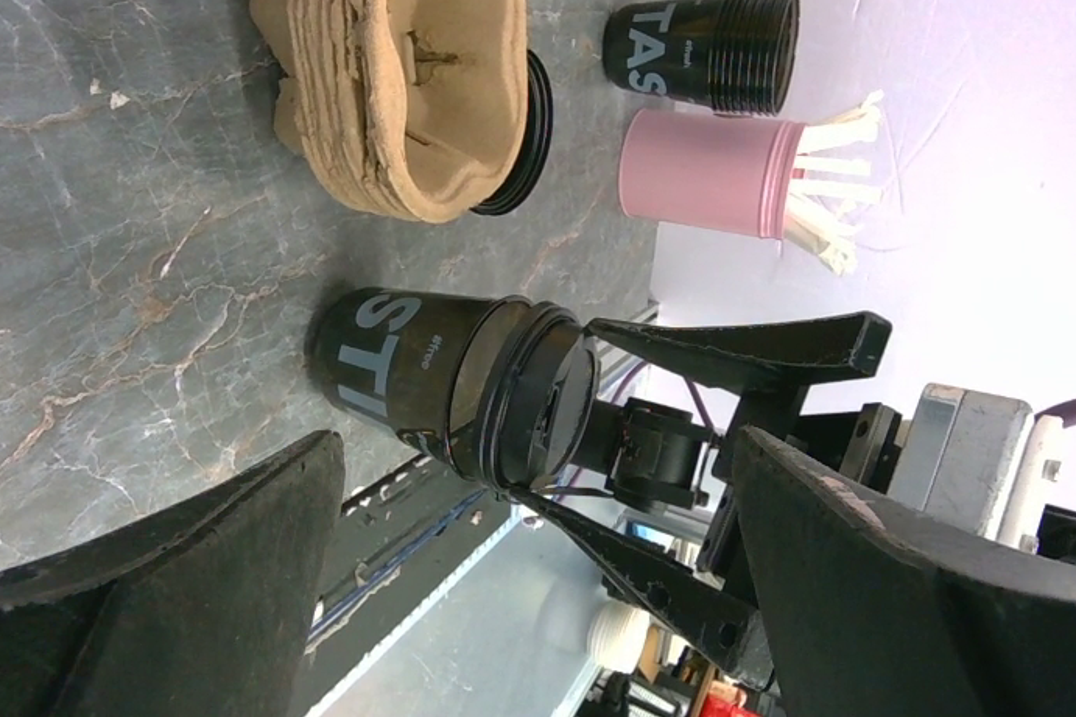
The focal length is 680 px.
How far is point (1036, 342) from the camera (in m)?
0.695
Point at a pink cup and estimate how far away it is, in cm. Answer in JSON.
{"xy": [704, 164], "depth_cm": 60.6}
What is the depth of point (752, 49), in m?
0.477
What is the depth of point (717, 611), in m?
0.215
